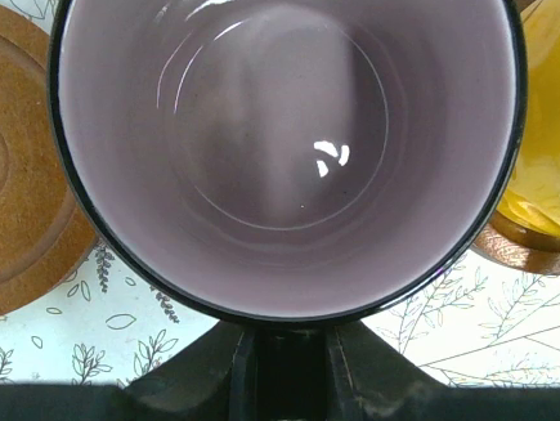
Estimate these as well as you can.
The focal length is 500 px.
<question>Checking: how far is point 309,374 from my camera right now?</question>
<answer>about 4.2 inches</answer>
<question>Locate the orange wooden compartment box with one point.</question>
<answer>not found</answer>
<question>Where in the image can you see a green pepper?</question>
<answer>can't see any green pepper</answer>
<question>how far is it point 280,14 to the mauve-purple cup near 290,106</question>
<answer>about 0.9 inches</answer>
